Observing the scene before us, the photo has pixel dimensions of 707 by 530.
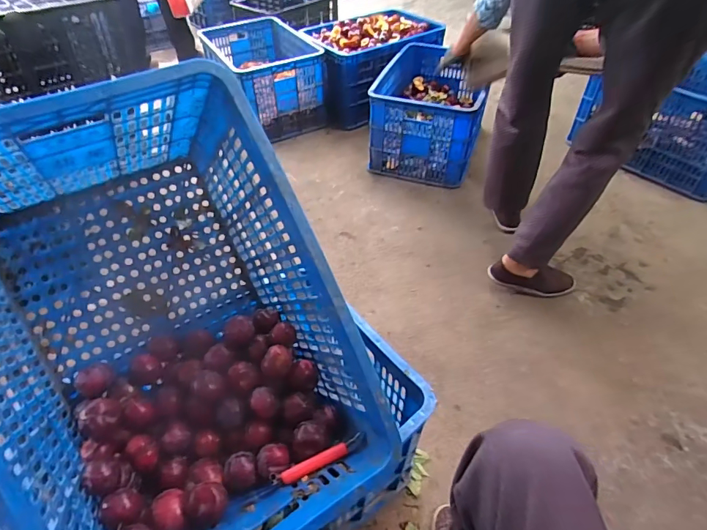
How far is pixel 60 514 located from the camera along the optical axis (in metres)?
0.447

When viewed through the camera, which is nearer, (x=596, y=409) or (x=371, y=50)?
(x=596, y=409)

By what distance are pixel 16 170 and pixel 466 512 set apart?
65.9 centimetres

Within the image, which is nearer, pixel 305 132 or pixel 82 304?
pixel 82 304

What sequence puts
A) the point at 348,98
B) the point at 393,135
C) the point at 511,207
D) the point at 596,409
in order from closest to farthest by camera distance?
the point at 596,409 < the point at 511,207 < the point at 393,135 < the point at 348,98

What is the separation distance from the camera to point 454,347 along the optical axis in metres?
1.080

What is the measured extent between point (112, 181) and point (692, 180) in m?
1.749

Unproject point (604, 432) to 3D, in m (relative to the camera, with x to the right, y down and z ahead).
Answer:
(0.538, 0.360, 0.945)

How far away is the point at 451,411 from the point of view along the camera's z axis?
38.52 inches

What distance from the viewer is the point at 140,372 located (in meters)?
0.646

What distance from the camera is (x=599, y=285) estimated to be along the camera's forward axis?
120.7 centimetres

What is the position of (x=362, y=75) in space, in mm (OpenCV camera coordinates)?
(32, -720, 1638)

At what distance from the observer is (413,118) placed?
4.850ft

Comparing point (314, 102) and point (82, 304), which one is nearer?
point (82, 304)

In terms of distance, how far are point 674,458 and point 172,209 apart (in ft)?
3.497

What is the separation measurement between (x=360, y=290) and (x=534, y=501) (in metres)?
0.858

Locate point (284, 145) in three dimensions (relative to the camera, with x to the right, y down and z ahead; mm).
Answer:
(-308, -533, 1905)

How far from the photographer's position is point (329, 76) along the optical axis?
5.657 ft

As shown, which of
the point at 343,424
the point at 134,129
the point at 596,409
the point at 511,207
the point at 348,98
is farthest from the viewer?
the point at 348,98

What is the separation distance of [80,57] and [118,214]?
0.942 meters

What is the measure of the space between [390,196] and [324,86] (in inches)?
22.98

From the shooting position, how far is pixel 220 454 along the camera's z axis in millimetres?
641

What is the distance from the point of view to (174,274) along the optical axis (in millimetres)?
720
